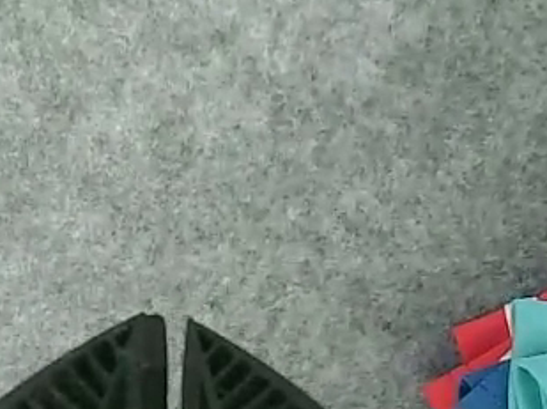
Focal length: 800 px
Would you say the spot at pixel [239, 147] lies more than 0.5m from where the camera is?
Options: No | Yes
No
Measure the straight-line distance from the spot at pixel [314, 131] to the spot at pixel [273, 220].
Options: 0.005m | 0.009m | 0.016m | 0.029m
0.029m
What's the distance from my viewpoint to the spot at pixel [539, 238]?
Options: 0.030m | 0.124m | 0.061m | 0.253m
0.253m
Find the distance between the spot at pixel [273, 220] and the camera.
Options: 0.241m | 0.525m
0.241m
Measure the spot at pixel [539, 238] to the spot at pixel [239, 147], straight line.
Options: 0.046m | 0.098m
0.098m
Camera-to-spot at pixel [501, 229] range?
Options: 0.251m | 0.130m | 0.068m
0.251m
